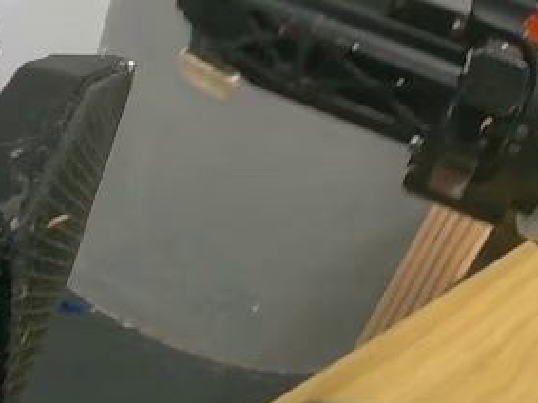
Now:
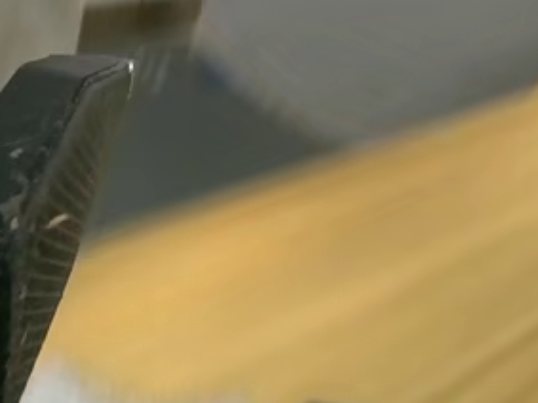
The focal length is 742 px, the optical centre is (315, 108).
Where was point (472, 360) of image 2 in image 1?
out of view
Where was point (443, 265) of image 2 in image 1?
out of view
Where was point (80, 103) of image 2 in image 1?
on the gripper
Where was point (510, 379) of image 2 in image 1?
out of view
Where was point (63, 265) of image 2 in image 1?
on the gripper
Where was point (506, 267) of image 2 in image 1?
out of view
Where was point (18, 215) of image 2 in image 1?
on the gripper
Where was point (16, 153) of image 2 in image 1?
on the gripper
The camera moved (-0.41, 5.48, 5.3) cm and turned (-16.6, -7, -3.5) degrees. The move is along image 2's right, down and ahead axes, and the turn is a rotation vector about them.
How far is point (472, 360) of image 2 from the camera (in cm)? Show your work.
In image 1: out of view, so can't triangulate
Estimated depth ≈ 26.5 cm
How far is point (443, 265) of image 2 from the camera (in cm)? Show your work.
In image 1: out of view, so can't triangulate
Estimated depth ≈ 29.6 cm
